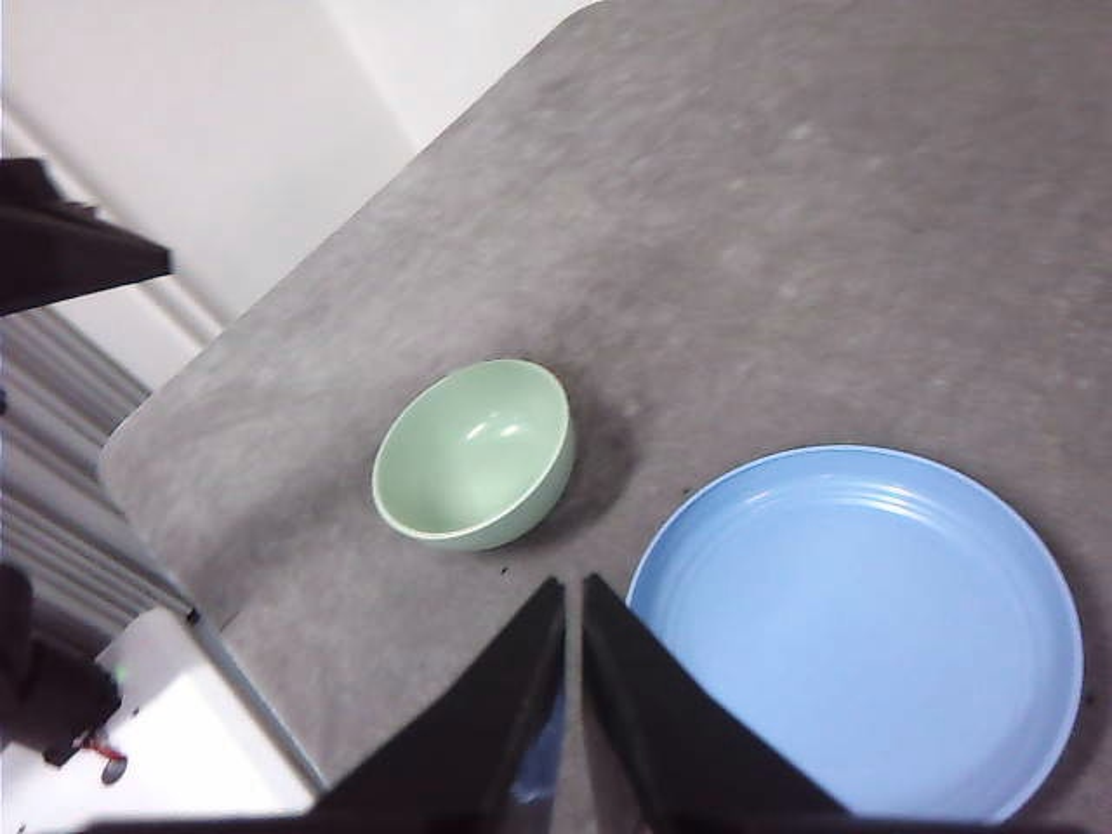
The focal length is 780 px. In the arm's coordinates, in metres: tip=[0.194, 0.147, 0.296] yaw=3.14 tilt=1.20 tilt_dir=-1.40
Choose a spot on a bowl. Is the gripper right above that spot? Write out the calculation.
Bowl: pixel (473, 464)
Where the gripper would land: below the image
Gap right in the image ~ -0.186 m
Gap up in the image ~ 0.301 m
Image right, in the arm's axes = (cos(yaw), sin(yaw)) = (cos(3.14), sin(3.14)) = (-1.000, 0.002)
Image up, in the arm's axes = (-sin(yaw), cos(yaw)) = (-0.002, -1.000)
Move = gap right * image right + gap up * image up = -0.186 * (-1.000, 0.002) + 0.301 * (-0.002, -1.000) = (0.185, -0.301) m
Target = tip + move = (0.194, 0.147) + (0.185, -0.301) = (0.379, -0.154) m
Length of the move = sqrt(0.185**2 + (-0.301)**2) = 0.353 m
Lined up (within 0.02 m)? 0.353 >= 0.02, so no
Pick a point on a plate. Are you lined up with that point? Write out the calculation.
Plate: pixel (859, 600)
Where the gripper would land: below the image
Gap right in the image ~ 0.038 m
Gap up in the image ~ 0.143 m
Image right, in the arm's axes = (cos(yaw), sin(yaw)) = (cos(3.14), sin(3.14)) = (-1.000, 0.002)
Image up, in the arm's axes = (-sin(yaw), cos(yaw)) = (-0.002, -1.000)
Move = gap right * image right + gap up * image up = 0.038 * (-1.000, 0.002) + 0.143 * (-0.002, -1.000) = (-0.038, -0.143) m
Target = tip + move = (0.194, 0.147) + (-0.038, -0.143) = (0.156, 0.004) m
Length of the move = sqrt((-0.038)**2 + (-0.143)**2) = 0.148 m
Lined up (within 0.02 m)? 0.148 >= 0.02, so no
